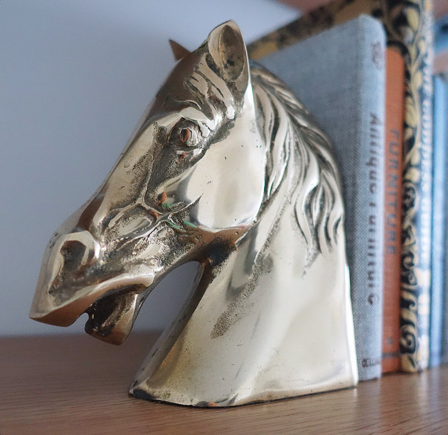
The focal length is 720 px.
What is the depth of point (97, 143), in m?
0.43
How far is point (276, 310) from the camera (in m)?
0.31
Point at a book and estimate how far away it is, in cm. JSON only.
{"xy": [356, 153], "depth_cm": 36.2}
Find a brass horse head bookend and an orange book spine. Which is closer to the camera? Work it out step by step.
Brass horse head bookend: at (224, 221), depth ≈ 29.4 cm
Orange book spine: at (393, 213), depth ≈ 38.8 cm
Depths: 29.4 < 38.8
Closer: brass horse head bookend
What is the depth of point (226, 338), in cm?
29.8
